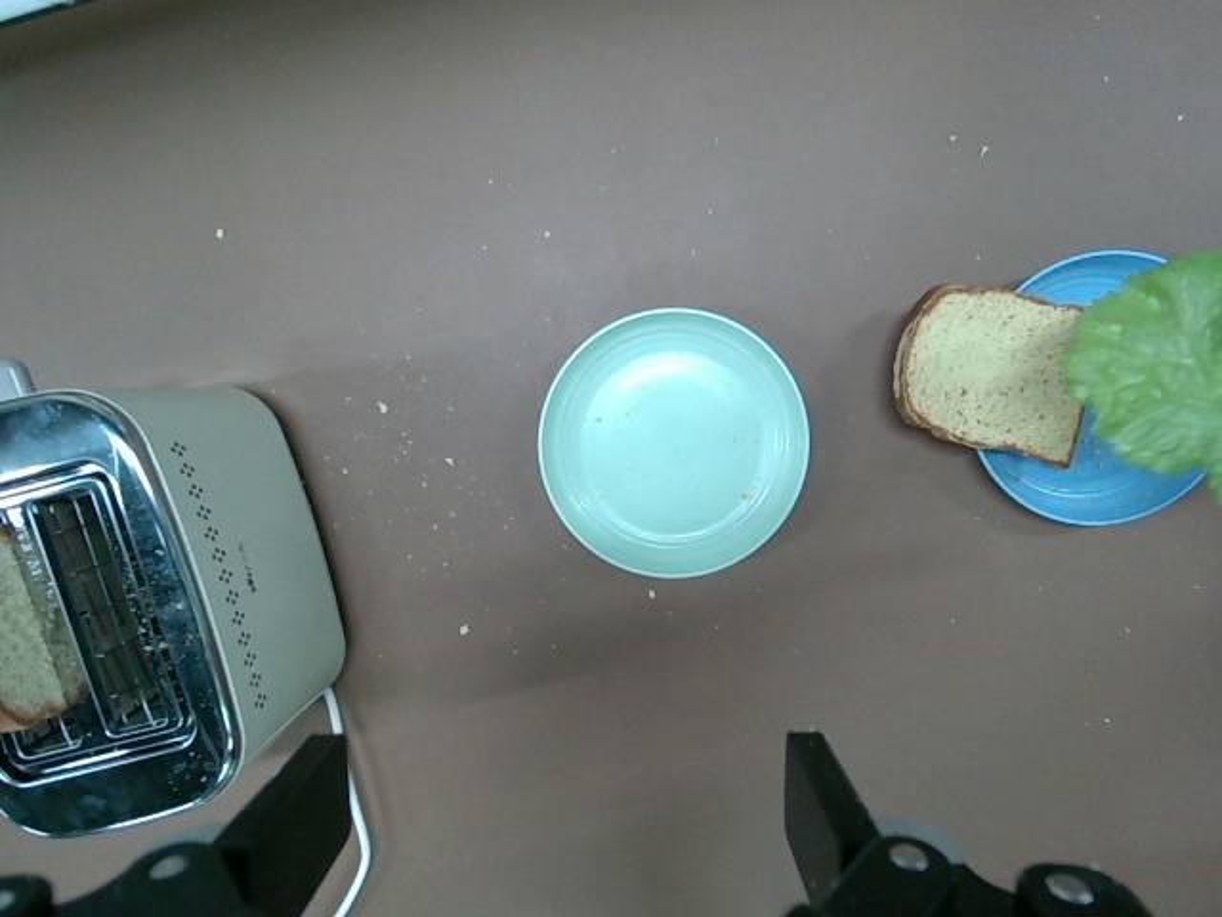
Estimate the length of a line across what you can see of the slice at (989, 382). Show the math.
Actual span ≈ 10.5 cm
Opposite edges: (975, 446), (1011, 293)
Span in the image = √((1011 − 975)² + (446 − 293)²) = 157 px
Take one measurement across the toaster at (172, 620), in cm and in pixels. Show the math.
Actual span ≈ 24.6 cm
Opposite edges: (172, 390), (172, 810)
Span in the image = 810 − 390 = 420 px
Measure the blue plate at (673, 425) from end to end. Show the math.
Actual span ≈ 19.7 cm
Opposite edges: (578, 538), (768, 348)
Span in the image = √((768 − 578)² + (538 − 348)²) = 269 px
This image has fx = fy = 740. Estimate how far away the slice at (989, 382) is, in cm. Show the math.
Depth = focal length × actual span / span in the image = 740 × 10.5 / 157 = 49.5 cm
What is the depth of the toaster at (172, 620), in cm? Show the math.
Depth = focal length × actual span / span in the image = 740 × 24.6 / 420 = 43.3 cm
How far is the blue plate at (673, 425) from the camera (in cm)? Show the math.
Depth = focal length × actual span / span in the image = 740 × 19.7 / 269 = 54.2 cm
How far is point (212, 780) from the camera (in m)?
0.413
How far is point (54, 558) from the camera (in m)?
0.399
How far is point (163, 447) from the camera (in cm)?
41.1
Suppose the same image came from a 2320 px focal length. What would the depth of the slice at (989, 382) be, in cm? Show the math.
Depth = focal length × actual span / span in the image = 2320 × 10.5 / 157 = 155.2 cm
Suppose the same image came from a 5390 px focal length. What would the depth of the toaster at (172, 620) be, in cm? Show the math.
Depth = focal length × actual span / span in the image = 5390 × 24.6 / 420 = 315.7 cm
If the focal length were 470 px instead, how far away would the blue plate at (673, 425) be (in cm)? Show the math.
Depth = focal length × actual span / span in the image = 470 × 19.7 / 269 = 34.4 cm
